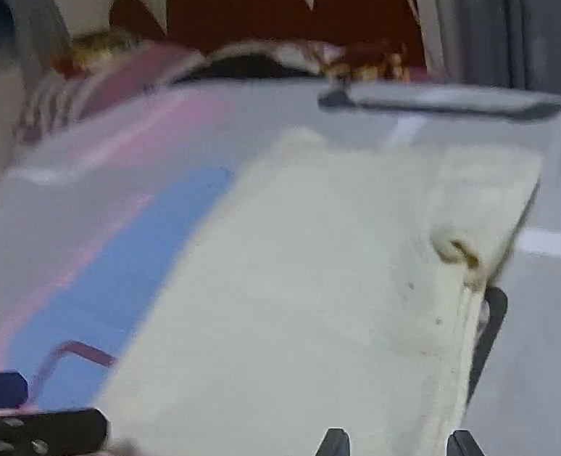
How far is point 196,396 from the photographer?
0.773ft

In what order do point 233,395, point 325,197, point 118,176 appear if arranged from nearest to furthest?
point 233,395 < point 325,197 < point 118,176

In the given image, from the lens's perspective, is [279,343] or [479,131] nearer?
[279,343]

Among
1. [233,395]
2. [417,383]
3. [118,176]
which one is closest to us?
[417,383]

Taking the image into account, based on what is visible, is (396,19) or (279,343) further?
(396,19)

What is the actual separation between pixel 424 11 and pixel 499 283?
4.084 feet

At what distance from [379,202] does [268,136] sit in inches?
9.66

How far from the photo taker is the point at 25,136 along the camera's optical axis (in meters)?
1.693

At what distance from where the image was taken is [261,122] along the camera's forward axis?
553mm

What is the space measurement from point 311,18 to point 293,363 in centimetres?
146.4

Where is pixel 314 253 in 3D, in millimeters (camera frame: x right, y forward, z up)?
(17, 279, -13)

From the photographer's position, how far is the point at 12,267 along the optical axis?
0.451 metres

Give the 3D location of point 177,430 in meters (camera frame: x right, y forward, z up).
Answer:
(-0.049, 0.225, -0.087)

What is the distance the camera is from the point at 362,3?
4.635ft

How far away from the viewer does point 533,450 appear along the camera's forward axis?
186 mm

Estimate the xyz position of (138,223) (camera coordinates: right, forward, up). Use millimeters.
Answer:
(-119, 444, 6)

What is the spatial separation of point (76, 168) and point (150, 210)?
0.599 ft

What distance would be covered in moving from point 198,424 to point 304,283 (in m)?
0.086

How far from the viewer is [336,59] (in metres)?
1.363

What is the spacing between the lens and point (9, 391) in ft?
0.774

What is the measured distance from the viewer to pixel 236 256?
0.294 metres

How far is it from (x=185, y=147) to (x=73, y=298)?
221 millimetres
